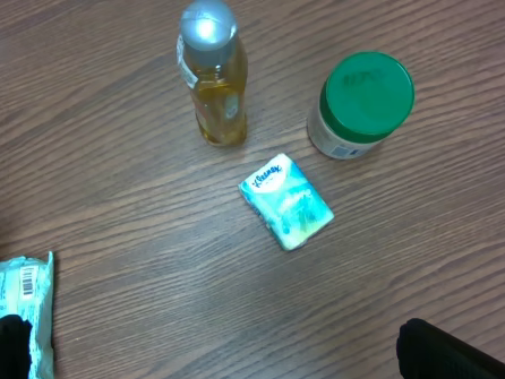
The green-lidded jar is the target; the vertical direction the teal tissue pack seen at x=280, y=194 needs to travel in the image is up.
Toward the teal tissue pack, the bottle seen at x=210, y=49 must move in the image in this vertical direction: down.
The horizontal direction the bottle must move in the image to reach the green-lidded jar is right.
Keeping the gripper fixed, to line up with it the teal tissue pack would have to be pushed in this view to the left.
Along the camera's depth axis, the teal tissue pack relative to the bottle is farther.
